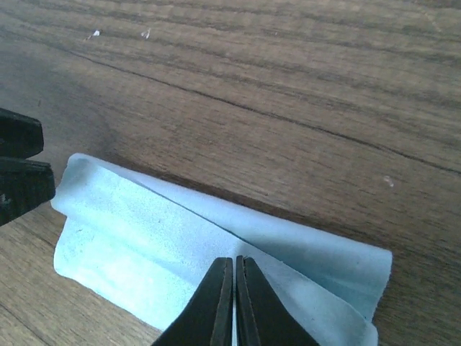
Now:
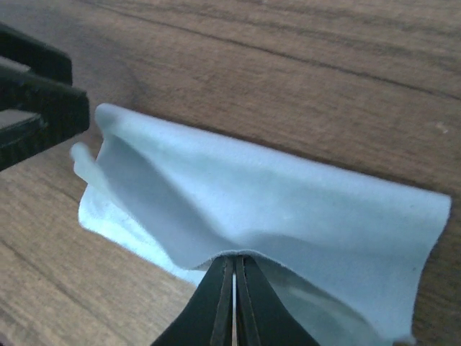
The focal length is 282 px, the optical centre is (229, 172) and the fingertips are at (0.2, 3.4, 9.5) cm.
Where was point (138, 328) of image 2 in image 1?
out of view
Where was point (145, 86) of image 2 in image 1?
[116, 134]
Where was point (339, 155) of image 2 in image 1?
[297, 206]
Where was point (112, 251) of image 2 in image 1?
[86, 297]
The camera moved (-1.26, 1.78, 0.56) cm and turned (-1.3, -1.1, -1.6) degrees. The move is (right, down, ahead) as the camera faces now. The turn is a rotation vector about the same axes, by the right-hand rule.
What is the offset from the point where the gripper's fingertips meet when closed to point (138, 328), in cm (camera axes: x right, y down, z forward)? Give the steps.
Same point in image 1: out of view, so can't triangulate
Depth ≈ 11.7 cm
Right of the camera = (x - centre x) · depth / focal length = (138 - 229) · 11.7 / 282 = -3.8 cm
Down from the camera = (y - centre y) · depth / focal length = (328 - 172) · 11.7 / 282 = 6.5 cm
Offset = (right, down, depth) - fingertips = (-3.8, 6.5, 11.7) - (0.2, 3.4, 9.5) = (-4.0, 3.1, 2.2) cm
Between the fingers? no
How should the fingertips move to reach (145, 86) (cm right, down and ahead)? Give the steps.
Same point in image 1: (116, 134)
Lens distortion: small
With the camera's turn undone = (116, 134) rotated by (1.3, 1.1, 1.6) degrees = (123, 125)
Shift in y = 125 - 86 = 39 px
Pixels from centre = 125 - 172 = -47 px
Depth = (focal length · move down - pixels from centre · move ahead) / shift = (282 · 1.78 - (-47) · 0.56) / 39 = (501.96 - (-26.32)) / 39 = 528.28 / 39 = 13.5 cm
Right of the camera = (x - centre x) · depth / focal length = (145 - 229) · 13.5 / 282 = -4.0 cm
Down from the camera = (y - centre y) · depth / focal length = (86 - 172) · 13.5 / 282 = -4.1 cm
Offset = (right, down, depth) - fingertips = (-4.0, -4.1, 13.5) - (0.2, 3.4, 9.5) = (-4.2, -7.5, 4.0) cm
Between the fingers? no
